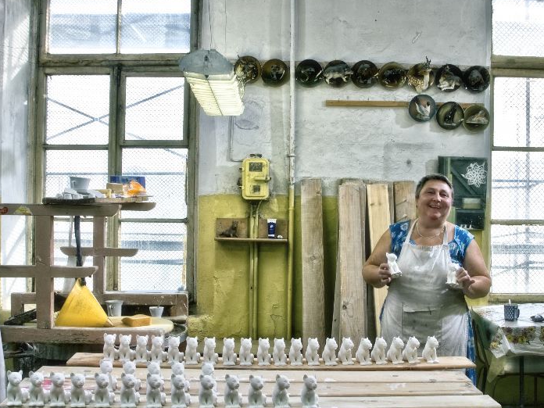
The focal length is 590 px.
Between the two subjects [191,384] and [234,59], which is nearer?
[191,384]

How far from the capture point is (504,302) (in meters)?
5.22

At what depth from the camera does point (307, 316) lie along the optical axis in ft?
15.3

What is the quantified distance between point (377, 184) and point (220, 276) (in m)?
1.48

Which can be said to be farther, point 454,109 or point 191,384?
point 454,109

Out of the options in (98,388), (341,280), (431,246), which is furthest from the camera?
(341,280)

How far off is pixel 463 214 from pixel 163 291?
8.12 feet

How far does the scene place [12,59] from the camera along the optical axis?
5.05 m

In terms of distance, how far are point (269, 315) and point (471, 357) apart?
1.79 metres

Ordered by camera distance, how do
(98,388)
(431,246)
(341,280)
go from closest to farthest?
(98,388), (431,246), (341,280)

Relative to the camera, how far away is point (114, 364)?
3012mm

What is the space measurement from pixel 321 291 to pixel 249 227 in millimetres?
773

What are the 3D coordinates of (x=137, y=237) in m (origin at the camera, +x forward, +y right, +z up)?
(5.30, -1.19, -0.29)

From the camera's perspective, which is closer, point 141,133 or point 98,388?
point 98,388

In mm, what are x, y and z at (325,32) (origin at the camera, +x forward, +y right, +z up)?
(4872, 445, 1418)

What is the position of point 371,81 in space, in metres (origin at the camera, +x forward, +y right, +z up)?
(4.83, 0.82, 1.00)

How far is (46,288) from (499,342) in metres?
3.01

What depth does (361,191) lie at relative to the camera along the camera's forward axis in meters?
4.72

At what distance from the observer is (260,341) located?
307 centimetres

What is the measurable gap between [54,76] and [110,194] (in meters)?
2.07

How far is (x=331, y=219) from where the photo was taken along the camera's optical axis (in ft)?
15.9

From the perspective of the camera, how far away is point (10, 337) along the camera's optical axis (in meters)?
3.16

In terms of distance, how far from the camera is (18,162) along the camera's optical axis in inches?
203
